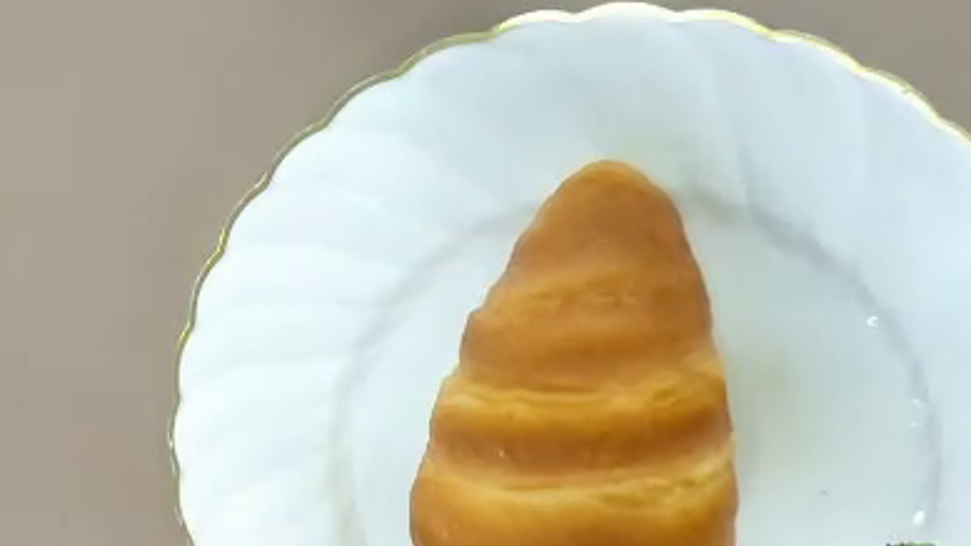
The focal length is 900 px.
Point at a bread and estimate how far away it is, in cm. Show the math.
Location: (572, 459)
Edge pixels: (430, 429), (735, 508)
Apparent size = sqrt((735 - 430)^2 + (508 - 429)^2) = 315 px
Real size ≈ 6.4 cm
Depth = focal length * real size / apparent size = 900 * 6.4 / 315 = 18.3 cm
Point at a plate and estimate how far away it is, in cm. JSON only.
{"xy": [927, 277], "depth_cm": 18.5}
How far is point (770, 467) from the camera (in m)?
0.202
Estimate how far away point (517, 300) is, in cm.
17.7
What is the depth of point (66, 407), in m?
0.221
